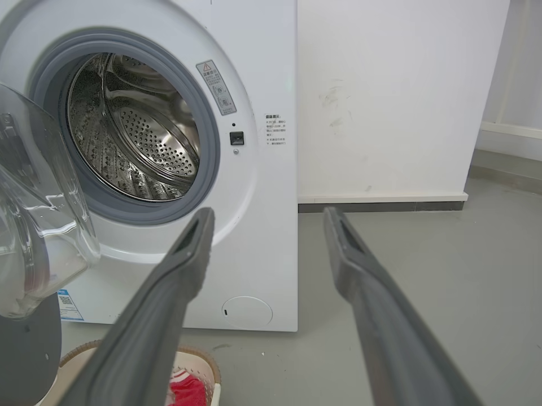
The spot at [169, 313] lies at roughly 0.073 m from the camera.
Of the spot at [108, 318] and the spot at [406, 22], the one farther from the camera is the spot at [406, 22].
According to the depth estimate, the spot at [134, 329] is 0.065 m from the camera.
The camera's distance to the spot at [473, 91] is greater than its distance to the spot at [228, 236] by 0.419 m.
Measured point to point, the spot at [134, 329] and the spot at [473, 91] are 1.209 m apart.
